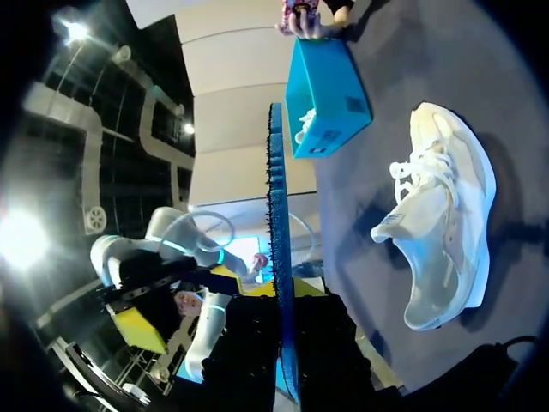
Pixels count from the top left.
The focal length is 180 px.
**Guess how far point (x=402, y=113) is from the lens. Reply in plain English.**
Close to 24.7 centimeters.

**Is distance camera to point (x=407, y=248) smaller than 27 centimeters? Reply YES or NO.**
YES.

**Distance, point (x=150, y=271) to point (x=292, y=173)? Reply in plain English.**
Around 181.8 centimeters.

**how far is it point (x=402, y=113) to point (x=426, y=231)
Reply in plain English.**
Just about 26.2 centimeters.

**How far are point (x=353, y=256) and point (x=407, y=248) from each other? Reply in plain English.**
About 40.8 centimeters.

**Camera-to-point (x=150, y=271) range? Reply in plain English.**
It's 15.1 centimeters away.

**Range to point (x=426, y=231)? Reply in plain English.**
11.0 centimeters from the camera.

